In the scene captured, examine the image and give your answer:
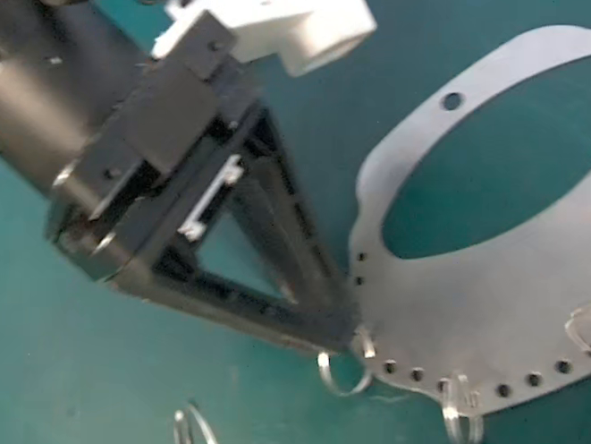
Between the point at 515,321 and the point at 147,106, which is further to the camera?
the point at 515,321

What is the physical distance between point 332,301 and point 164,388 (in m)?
0.104

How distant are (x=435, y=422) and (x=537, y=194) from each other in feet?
0.272

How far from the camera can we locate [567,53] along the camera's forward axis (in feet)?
0.810

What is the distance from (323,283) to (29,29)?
0.111 metres

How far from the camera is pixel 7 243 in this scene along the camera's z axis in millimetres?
365

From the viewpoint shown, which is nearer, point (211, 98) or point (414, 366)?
point (211, 98)

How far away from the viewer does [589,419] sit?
19.3 cm

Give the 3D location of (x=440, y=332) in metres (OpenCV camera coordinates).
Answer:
(0.049, 0.034, 0.222)

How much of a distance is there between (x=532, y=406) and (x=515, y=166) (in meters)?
0.081

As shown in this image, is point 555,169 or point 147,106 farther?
point 555,169

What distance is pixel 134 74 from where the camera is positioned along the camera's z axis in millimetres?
161

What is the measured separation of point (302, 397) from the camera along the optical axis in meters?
0.234

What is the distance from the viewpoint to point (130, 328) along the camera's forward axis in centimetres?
28.8

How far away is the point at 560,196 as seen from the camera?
0.735 feet

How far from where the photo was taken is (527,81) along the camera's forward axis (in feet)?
0.817

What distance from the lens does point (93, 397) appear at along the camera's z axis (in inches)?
10.96

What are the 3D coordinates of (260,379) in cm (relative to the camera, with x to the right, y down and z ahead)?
(-1.5, 5.6, 24.5)

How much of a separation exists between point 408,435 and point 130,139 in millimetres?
133

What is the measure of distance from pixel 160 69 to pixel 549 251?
146mm

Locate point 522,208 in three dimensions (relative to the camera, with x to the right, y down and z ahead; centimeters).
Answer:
(8.0, -0.7, 22.8)
